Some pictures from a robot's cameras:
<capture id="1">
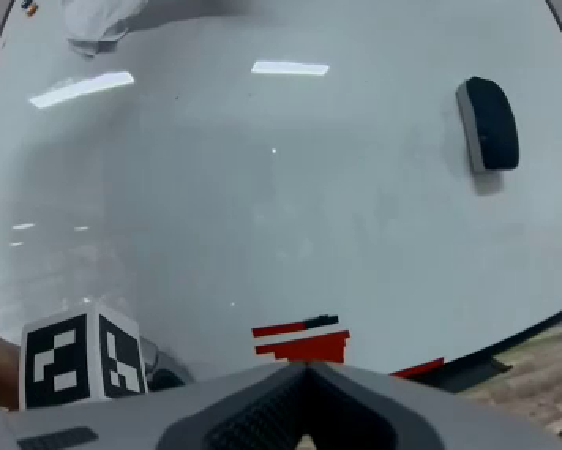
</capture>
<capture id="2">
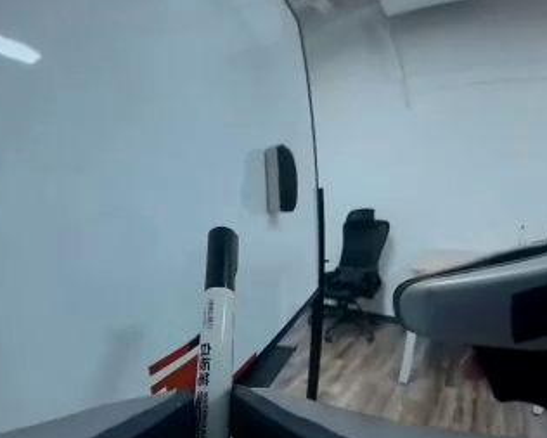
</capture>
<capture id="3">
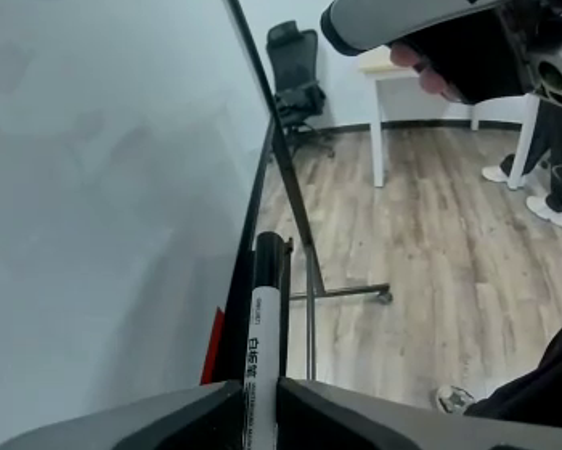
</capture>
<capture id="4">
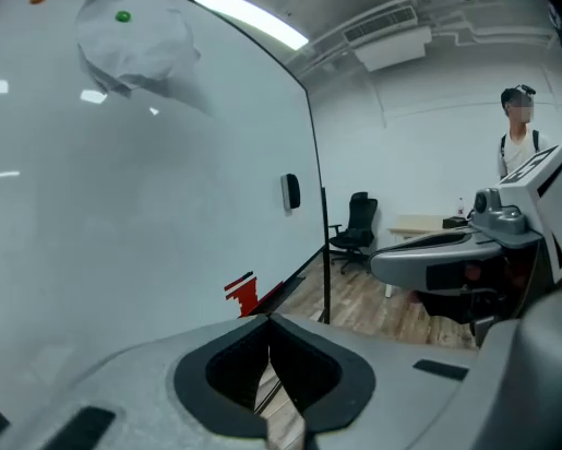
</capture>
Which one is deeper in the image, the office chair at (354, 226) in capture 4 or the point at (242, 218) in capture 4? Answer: office chair at (354, 226) in capture 4
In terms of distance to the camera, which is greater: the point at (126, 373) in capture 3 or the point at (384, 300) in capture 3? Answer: point at (384, 300) in capture 3
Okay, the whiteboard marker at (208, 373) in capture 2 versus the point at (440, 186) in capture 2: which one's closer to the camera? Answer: whiteboard marker at (208, 373) in capture 2
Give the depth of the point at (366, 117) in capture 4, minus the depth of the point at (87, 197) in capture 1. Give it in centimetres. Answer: 187.6
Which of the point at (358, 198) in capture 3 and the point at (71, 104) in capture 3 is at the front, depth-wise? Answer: point at (71, 104) in capture 3
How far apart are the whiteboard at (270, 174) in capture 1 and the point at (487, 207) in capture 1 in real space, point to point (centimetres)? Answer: 26.6
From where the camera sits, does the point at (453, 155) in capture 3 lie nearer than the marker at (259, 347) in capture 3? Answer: Nope
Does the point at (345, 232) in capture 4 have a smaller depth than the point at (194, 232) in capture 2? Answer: Nope
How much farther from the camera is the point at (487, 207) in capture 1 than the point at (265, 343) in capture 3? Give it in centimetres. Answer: 12.8
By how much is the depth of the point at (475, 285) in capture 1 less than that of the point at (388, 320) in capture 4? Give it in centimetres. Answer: 101.1
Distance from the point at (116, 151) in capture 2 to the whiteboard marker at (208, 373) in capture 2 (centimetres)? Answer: 17.5
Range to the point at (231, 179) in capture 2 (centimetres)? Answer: 34.6
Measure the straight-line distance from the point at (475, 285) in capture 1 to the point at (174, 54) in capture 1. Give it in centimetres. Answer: 46.6
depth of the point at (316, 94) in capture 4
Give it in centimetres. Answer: 253.5
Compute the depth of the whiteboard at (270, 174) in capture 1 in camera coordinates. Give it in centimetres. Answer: 24.5
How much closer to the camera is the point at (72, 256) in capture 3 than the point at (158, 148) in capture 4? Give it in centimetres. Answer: 14.7
